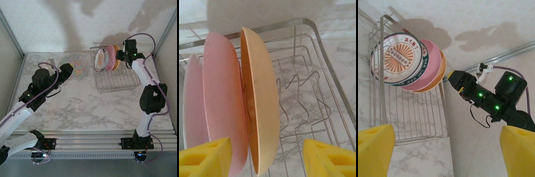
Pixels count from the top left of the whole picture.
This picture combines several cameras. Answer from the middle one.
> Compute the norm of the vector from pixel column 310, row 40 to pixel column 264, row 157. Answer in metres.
approx 0.307 m
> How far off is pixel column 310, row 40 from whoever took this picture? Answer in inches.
Roughly 14.0 in.
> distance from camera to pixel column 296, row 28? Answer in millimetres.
Looks like 313 mm.
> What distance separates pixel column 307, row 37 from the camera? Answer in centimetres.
Around 34.6 cm.
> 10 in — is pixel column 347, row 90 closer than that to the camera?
no
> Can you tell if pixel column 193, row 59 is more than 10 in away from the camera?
no
